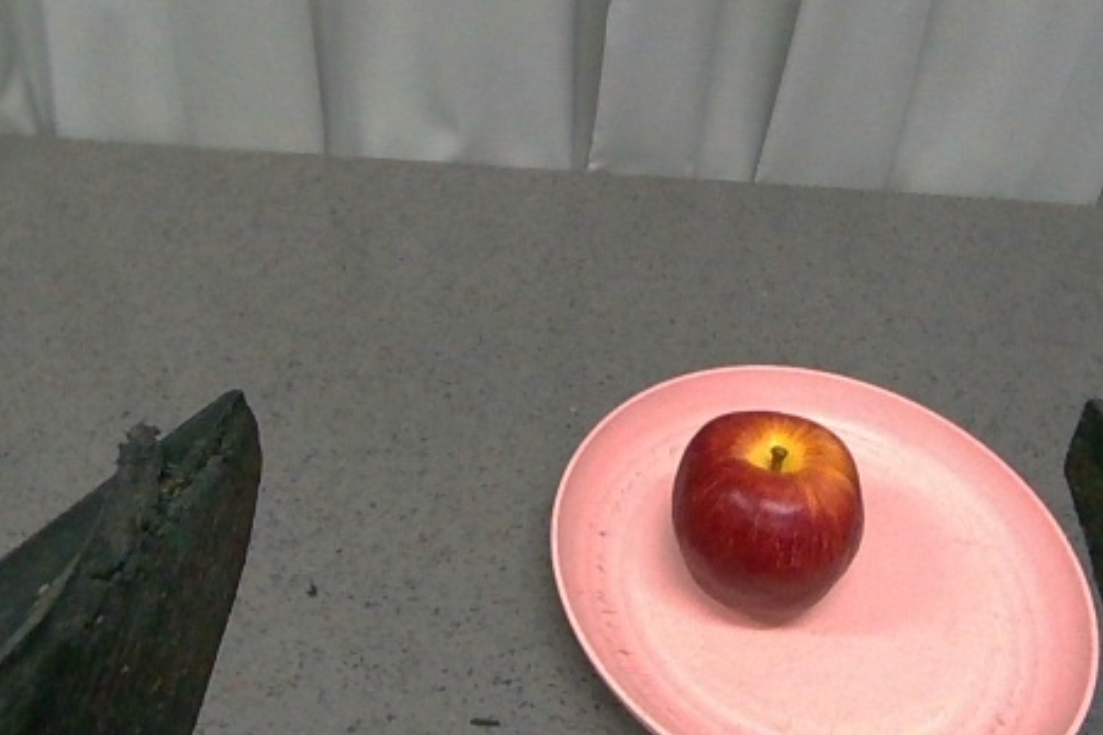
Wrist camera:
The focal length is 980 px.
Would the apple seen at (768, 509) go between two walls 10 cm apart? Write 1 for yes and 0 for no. 1
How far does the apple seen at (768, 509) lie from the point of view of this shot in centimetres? 37.2 cm.
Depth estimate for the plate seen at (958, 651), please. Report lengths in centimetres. 39.8 cm.
